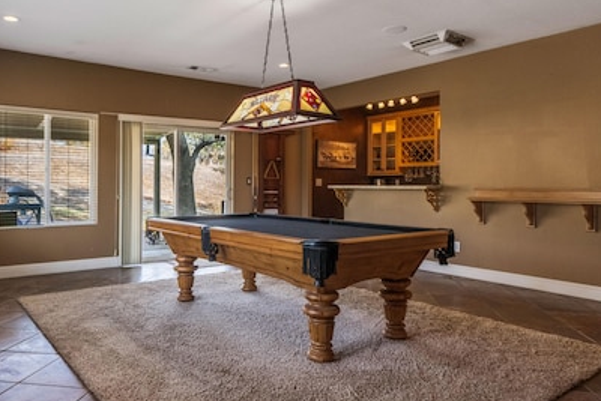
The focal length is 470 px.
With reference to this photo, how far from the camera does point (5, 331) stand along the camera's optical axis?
3.58 m

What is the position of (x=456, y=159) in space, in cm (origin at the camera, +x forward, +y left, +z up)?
(573, -194, 52)

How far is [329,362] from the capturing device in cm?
290

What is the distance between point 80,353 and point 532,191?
4333mm

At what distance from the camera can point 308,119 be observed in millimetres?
3848

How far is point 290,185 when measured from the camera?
8.15m

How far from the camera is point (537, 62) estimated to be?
4.90m

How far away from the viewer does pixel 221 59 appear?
19.3 feet

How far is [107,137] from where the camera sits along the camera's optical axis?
6.21 metres

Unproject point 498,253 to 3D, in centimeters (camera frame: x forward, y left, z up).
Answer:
(533, -226, -59)

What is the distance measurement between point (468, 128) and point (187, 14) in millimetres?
3484

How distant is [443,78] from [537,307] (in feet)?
9.84

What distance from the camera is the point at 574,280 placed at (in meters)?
4.69

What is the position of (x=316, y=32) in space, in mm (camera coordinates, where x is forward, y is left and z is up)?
(4786, -168, 1782)

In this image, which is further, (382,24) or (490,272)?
(490,272)

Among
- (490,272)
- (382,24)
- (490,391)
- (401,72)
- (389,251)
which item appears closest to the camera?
(490,391)

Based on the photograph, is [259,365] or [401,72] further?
[401,72]

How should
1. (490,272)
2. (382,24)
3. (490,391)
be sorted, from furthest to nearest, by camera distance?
(490,272)
(382,24)
(490,391)

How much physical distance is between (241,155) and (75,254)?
2771 millimetres

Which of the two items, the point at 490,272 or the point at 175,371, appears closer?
the point at 175,371

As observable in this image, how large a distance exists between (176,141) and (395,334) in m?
4.72

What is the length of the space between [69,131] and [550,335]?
5.73 m

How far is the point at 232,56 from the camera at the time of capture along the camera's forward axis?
18.8ft
